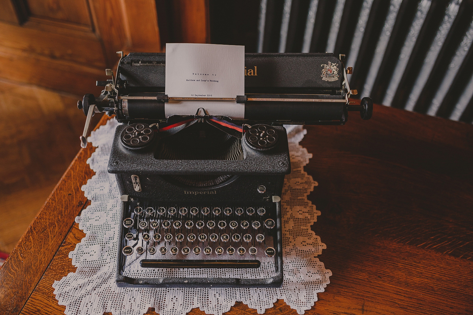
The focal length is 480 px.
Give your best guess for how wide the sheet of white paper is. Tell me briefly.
Approximately 13 centimetres.
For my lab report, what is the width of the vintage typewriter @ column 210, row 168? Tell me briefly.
Just about 52 centimetres.
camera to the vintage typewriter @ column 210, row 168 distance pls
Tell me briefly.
Roughly 76 centimetres from the viewpoint.
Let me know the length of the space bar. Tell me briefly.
Probably 20 centimetres.
